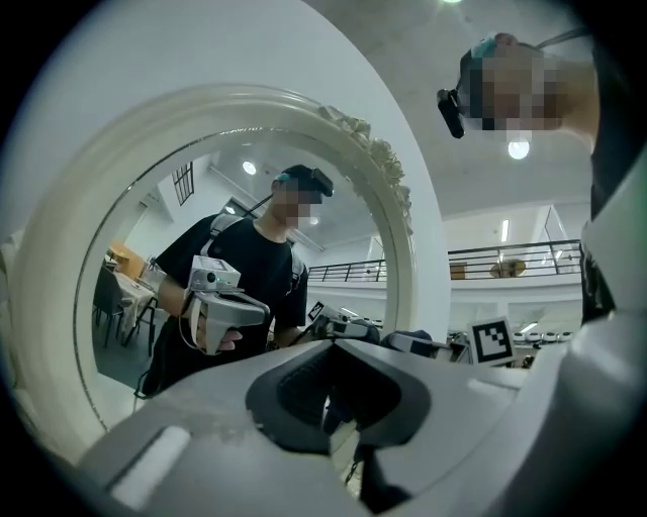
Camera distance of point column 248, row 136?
approximately 138 mm
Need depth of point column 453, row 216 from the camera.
approximately 3390 mm
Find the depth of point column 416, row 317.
approximately 311 mm
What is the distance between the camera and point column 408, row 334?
approximately 221 mm
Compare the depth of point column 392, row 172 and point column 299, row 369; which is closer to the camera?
point column 299, row 369
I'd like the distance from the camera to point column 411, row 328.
approximately 302 mm
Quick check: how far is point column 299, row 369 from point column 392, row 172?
approximately 341 mm
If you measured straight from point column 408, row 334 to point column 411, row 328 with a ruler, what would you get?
approximately 102 mm
